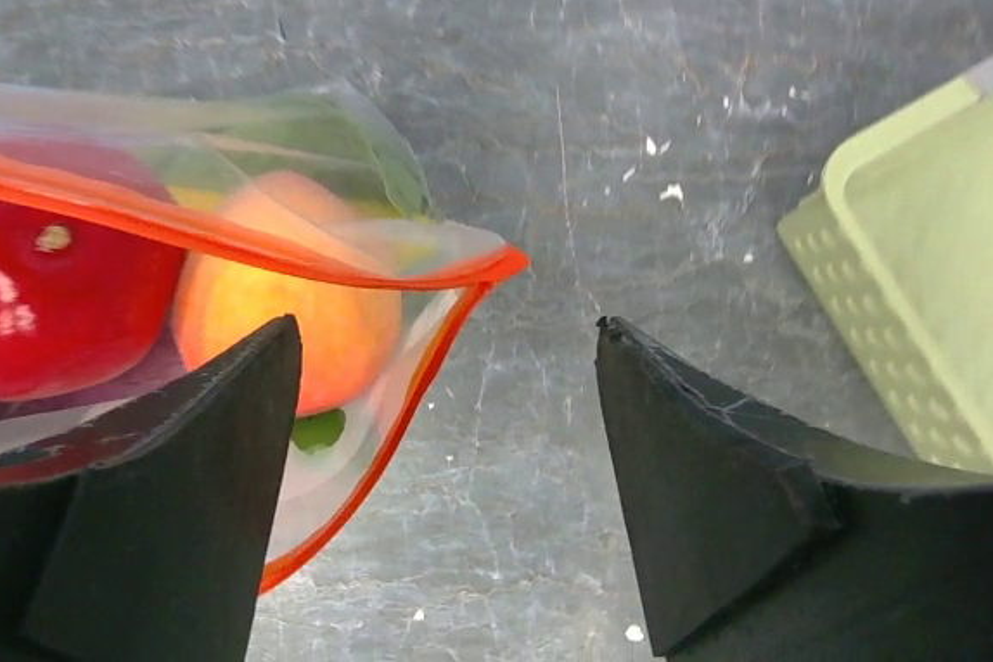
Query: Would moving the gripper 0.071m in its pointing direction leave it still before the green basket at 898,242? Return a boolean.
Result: true
